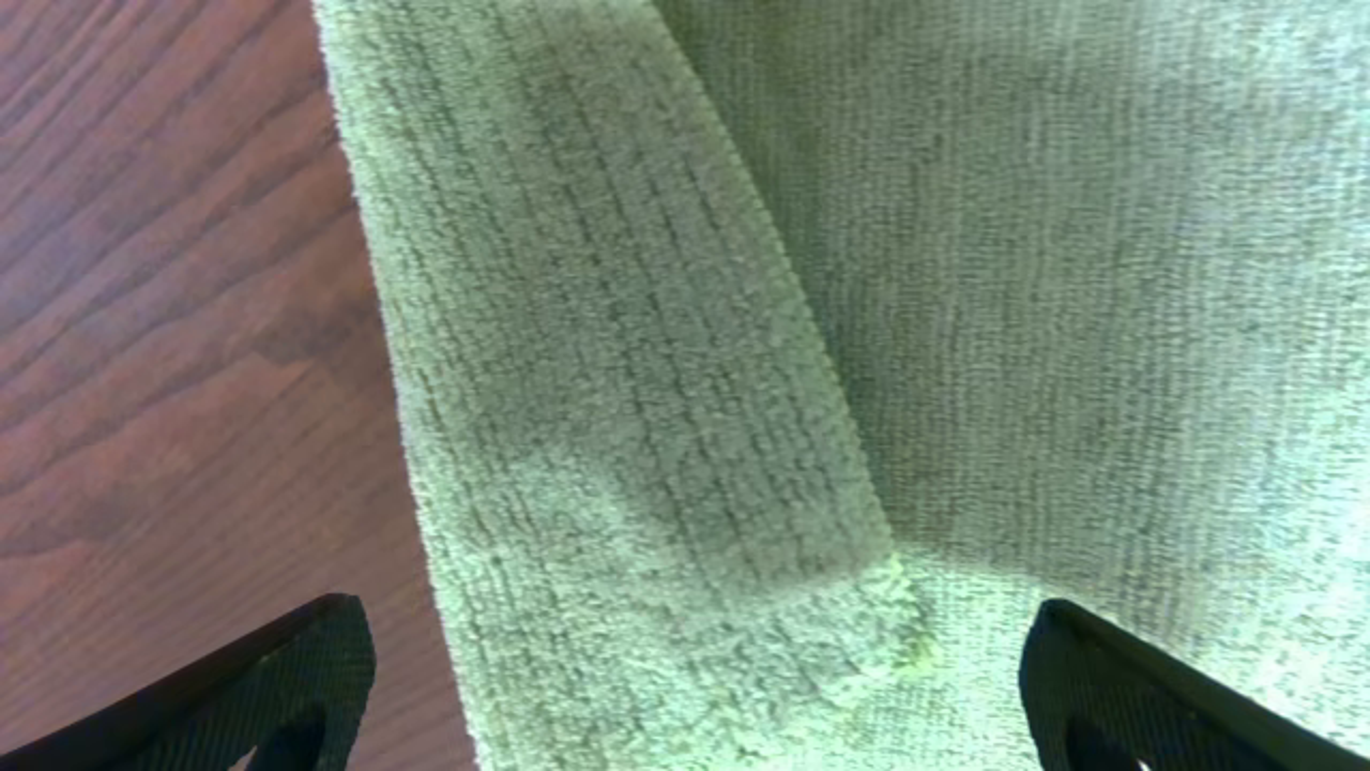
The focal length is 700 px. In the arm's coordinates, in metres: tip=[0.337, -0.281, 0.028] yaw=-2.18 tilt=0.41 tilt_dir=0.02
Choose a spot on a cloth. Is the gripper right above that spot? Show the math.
Cloth: at (1043, 180)
Spot straight below the gripper: (712, 584)
Error right in the image ~ 0.049 m
Error up in the image ~ 0.065 m
Image right, in the arm's axes = (cos(yaw), sin(yaw)) = (cos(-2.18), sin(-2.18)) = (-0.572, -0.820)
Image up, in the arm's axes = (-sin(yaw), cos(yaw)) = (0.820, -0.572)
Move = error right * image right + error up * image up = 0.049 * (-0.572, -0.820) + 0.065 * (0.820, -0.572) = (0.025, -0.077) m
New position = tip + move = (0.337, -0.281) + (0.025, -0.077) = (0.362, -0.358) m
Length of the move = sqrt(0.025**2 + (-0.077)**2) = 0.081 m
Lined up (within 0.02 m)? 0.081 >= 0.02, so no
